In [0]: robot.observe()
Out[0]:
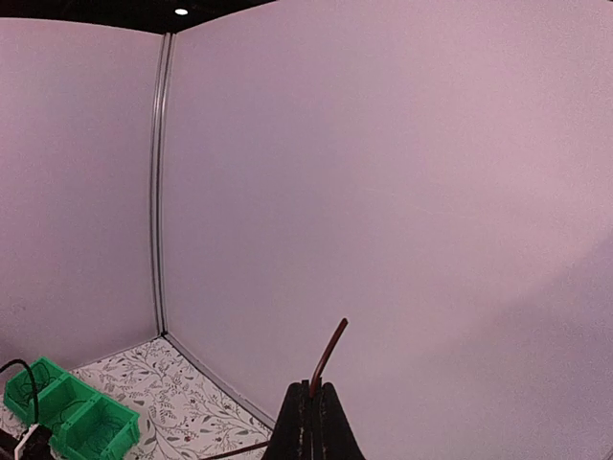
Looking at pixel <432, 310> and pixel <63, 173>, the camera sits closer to pixel <432, 310>.
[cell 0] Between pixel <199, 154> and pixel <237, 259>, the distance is 27.0 cm.
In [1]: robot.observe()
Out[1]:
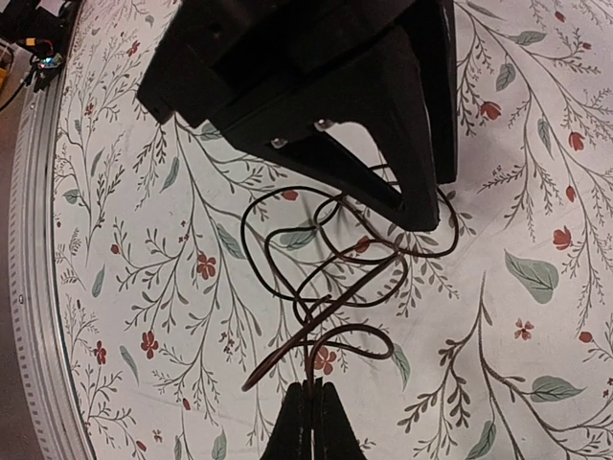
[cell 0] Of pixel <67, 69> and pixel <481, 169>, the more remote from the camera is pixel <67, 69>.
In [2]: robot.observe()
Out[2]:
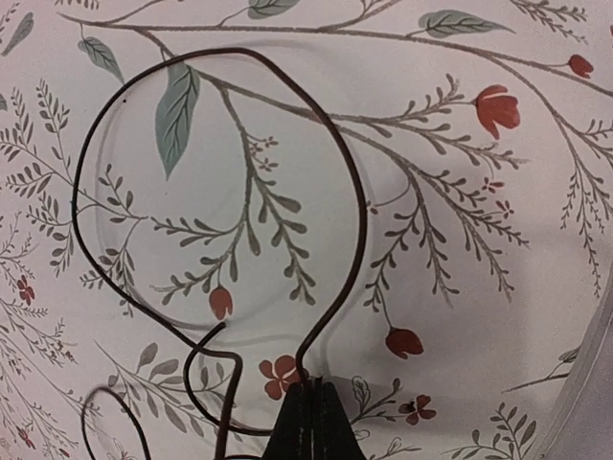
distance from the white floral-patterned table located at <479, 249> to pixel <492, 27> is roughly 7.1 cm
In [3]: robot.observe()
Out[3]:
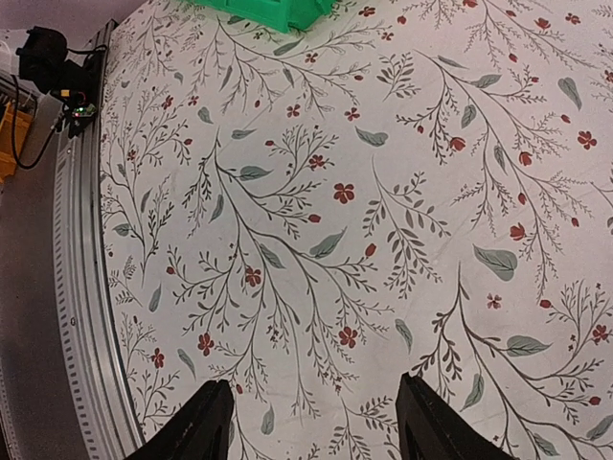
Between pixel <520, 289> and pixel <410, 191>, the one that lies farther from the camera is pixel <410, 191>.
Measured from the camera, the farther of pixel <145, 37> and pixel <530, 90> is pixel <145, 37>.
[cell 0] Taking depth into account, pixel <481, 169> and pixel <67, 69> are 89.3 cm apart.
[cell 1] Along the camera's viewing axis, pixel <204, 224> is 19.5 cm out.
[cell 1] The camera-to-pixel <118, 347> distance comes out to 20.6 cm.
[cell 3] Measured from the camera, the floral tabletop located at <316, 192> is 25.1 cm away.
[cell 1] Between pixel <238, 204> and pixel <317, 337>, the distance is 8.8 cm.
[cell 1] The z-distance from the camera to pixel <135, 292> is 20.6 cm.
